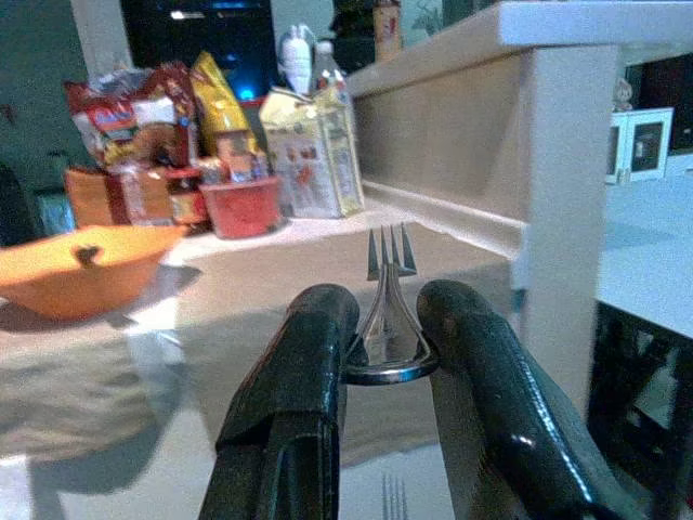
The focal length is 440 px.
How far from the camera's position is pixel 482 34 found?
0.405 meters

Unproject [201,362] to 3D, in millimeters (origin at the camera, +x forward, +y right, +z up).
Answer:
(378, -128, -88)

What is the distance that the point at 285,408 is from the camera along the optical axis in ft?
0.200

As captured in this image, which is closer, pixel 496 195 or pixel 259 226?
pixel 496 195

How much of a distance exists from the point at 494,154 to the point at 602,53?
5.09 inches

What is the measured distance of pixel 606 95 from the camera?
0.408 metres

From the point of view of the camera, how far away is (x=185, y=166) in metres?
0.717

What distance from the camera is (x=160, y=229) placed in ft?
1.584

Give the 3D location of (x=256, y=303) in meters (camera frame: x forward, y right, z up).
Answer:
(0.377, -0.081, -0.038)

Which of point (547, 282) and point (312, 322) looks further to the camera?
point (547, 282)

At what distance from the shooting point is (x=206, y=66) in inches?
28.21

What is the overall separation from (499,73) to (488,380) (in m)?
0.443

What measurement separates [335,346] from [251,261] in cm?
44.1

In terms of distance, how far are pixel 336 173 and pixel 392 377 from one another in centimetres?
63.2

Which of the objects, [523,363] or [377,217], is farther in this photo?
[377,217]

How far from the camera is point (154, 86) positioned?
2.266ft

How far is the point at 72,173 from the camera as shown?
68.6 cm

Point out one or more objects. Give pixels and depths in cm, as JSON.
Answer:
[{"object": "fork", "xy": [387, 307], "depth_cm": 11.3}]
